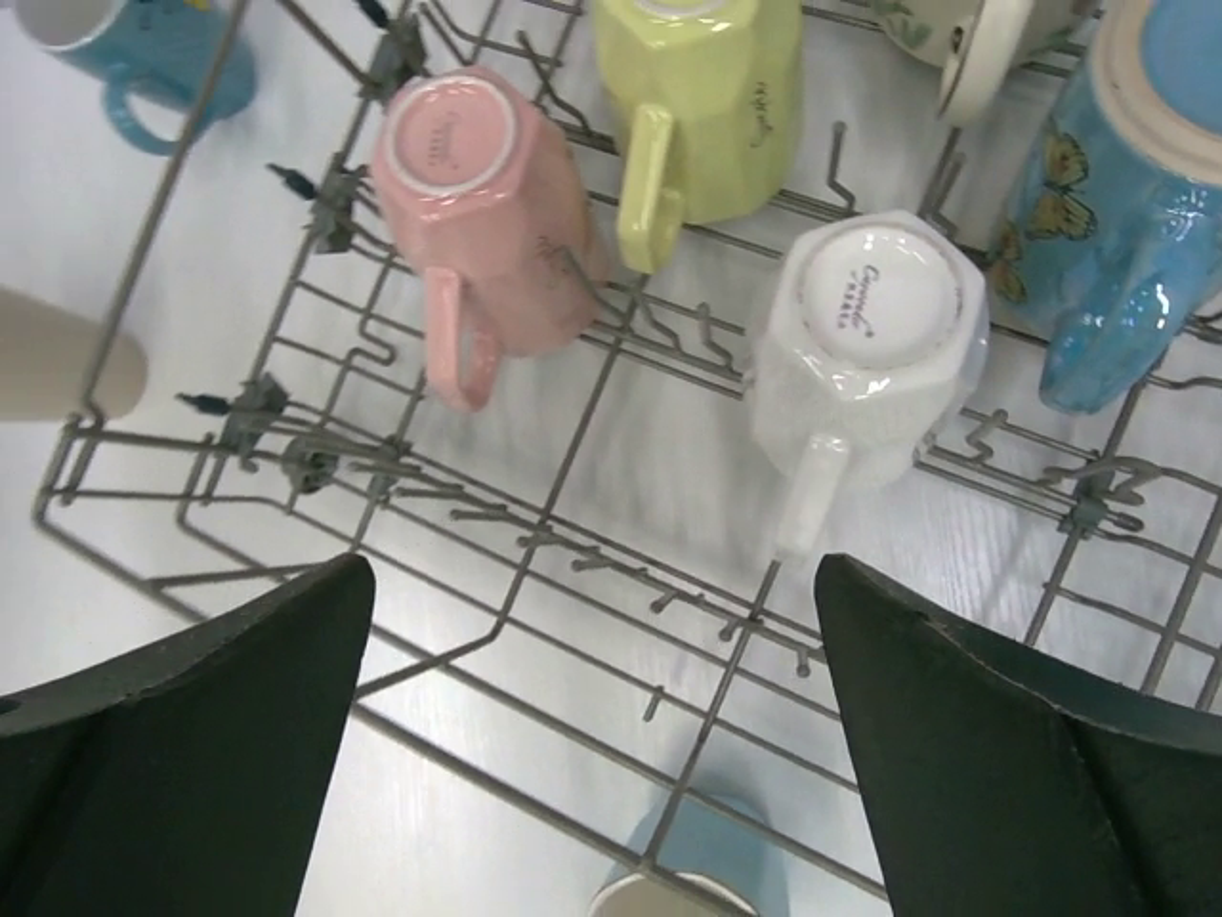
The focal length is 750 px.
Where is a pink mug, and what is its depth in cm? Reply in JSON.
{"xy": [478, 201], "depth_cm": 25.3}
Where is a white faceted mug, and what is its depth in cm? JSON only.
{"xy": [869, 335], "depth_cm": 21.9}
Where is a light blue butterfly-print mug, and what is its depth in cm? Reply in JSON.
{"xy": [1127, 249], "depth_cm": 22.6}
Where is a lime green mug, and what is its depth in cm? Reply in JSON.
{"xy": [697, 98], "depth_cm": 26.0}
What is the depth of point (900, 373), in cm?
21.6
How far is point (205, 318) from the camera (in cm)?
46.4
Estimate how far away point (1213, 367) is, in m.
0.306
